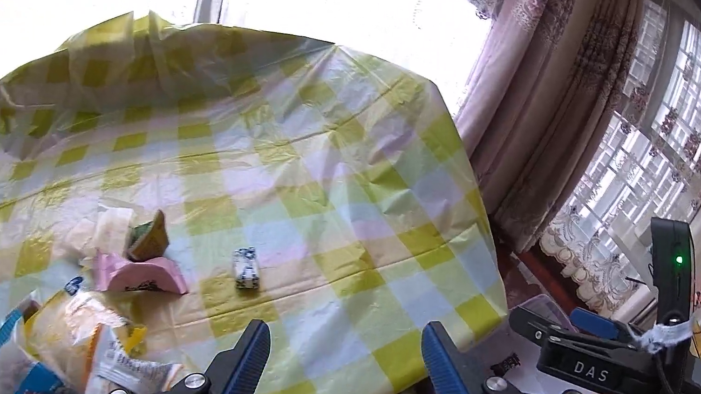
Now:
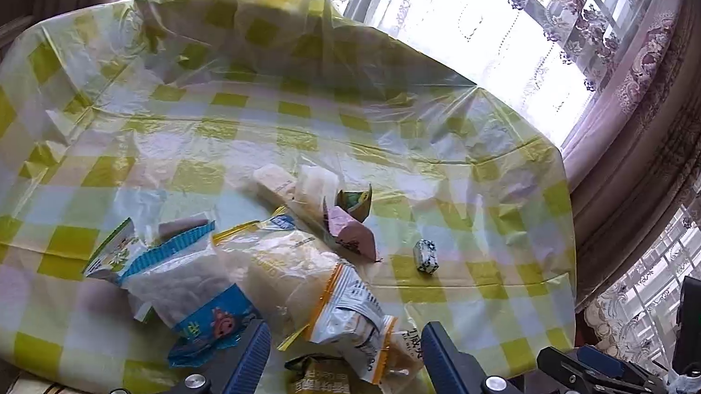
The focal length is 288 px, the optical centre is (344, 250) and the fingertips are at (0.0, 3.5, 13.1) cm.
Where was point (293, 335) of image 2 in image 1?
out of view
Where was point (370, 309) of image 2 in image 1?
[121, 372]
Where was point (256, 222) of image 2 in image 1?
[59, 293]
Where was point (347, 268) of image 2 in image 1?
[106, 328]
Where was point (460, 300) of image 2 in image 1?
[302, 310]
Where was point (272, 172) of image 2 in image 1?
[81, 229]
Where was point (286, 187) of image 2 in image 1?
[91, 241]
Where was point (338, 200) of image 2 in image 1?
[130, 239]
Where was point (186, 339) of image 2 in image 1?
out of view
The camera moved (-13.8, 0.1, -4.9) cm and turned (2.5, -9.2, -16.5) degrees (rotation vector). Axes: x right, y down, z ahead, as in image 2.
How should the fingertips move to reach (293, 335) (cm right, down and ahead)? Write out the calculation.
Same point in image 1: out of view, so can't triangulate
Depth: about 17.6 cm
Right of the camera: about -3.2 cm
Down from the camera: about 5.4 cm
From the fingertips = (right, down, depth) - fingertips = (-3.2, 5.4, 17.6) - (0.0, 3.5, 13.1) = (-3.2, 1.9, 4.5) cm
Is that point where the fingertips would close? no
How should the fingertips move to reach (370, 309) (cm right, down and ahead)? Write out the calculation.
Same point in image 1: (121, 372)
Lens distortion: too large to triangulate
Depth: about 18.1 cm
Right of the camera = (x - centre x) * depth / focal length = (370 - 344) * 18.1 / 288 = 1.6 cm
Down from the camera = (y - centre y) * depth / focal length = (309 - 250) * 18.1 / 288 = 3.7 cm
From the fingertips = (right, down, depth) - fingertips = (1.6, 3.7, 18.1) - (0.0, 3.5, 13.1) = (1.6, 0.2, 5.0) cm
Is that point where the fingertips would close? no
